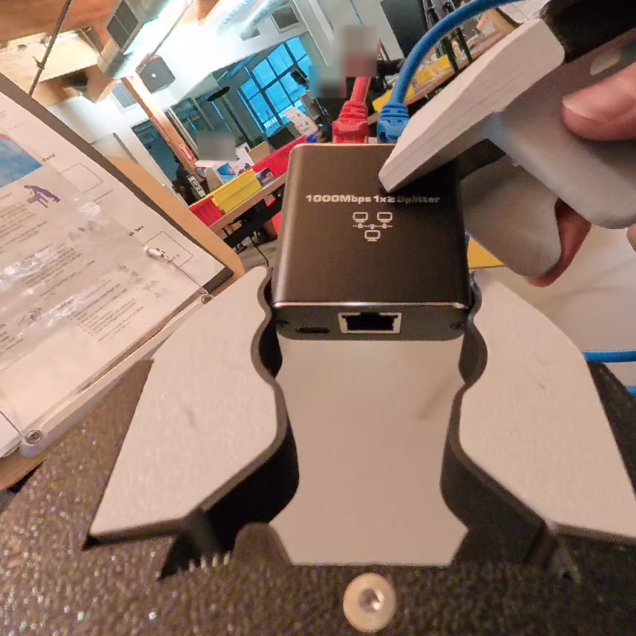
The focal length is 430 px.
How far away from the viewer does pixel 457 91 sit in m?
0.107

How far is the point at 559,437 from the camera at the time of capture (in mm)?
69

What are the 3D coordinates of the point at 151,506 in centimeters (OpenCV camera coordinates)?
(-2.3, 2.7, 6.7)

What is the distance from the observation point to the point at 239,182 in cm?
211.6

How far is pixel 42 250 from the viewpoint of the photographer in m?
0.479

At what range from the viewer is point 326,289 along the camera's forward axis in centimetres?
11.2

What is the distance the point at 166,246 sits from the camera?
51.7 cm

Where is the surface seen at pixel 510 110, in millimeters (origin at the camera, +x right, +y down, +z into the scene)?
(51, -55, 105)

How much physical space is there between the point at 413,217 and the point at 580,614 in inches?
3.79

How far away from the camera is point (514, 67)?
10.1 cm

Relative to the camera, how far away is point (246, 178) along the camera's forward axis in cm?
214.5

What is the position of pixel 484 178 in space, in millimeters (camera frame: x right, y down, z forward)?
(63, -53, 151)

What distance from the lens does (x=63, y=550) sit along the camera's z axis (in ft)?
0.209
